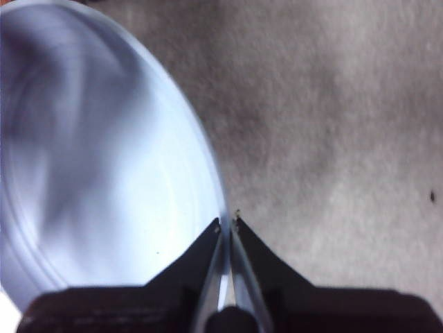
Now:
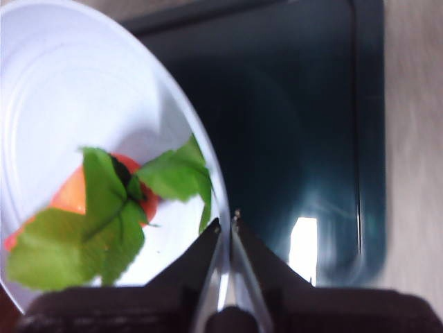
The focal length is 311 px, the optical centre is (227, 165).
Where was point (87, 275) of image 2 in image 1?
out of view
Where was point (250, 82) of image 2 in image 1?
out of view
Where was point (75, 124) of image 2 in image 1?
out of view
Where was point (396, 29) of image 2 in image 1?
out of view
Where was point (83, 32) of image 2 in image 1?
out of view
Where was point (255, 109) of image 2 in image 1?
out of view
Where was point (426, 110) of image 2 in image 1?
out of view
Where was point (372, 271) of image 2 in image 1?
out of view
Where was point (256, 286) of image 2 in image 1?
on the gripper
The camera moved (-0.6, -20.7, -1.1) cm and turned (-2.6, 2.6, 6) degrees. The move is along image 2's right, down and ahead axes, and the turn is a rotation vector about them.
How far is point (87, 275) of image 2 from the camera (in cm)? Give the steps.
Match in image 1: out of view, so can't triangulate
Depth ~ 14.1 cm
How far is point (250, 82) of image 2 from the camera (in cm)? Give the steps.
Match in image 1: out of view, so can't triangulate
Depth ~ 17.5 cm
